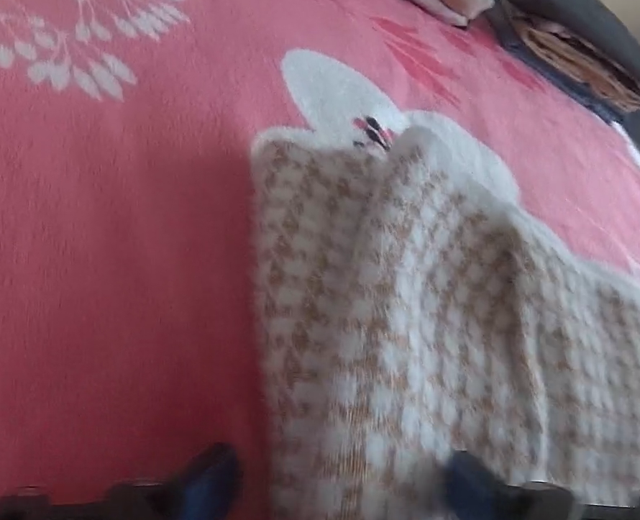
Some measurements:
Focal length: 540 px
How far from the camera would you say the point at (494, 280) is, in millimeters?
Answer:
roughly 204 millimeters
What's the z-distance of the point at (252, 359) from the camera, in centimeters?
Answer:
roughly 17.3 centimeters
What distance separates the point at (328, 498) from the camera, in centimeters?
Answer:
roughly 11.8 centimeters
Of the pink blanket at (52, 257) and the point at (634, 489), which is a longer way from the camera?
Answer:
the point at (634, 489)
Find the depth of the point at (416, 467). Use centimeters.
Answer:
roughly 13.6 centimeters
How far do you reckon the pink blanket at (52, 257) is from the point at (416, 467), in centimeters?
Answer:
roughly 12.8 centimeters
